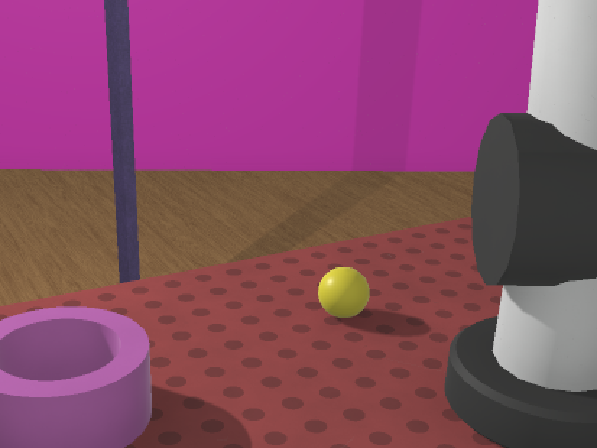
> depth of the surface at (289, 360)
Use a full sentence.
The scene depth at the surface at (289, 360) is 23.4in.
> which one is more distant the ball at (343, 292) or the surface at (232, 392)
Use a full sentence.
Of the pair the ball at (343, 292) and the surface at (232, 392), the one farther out is the ball at (343, 292).
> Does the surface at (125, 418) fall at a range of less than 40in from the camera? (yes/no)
yes
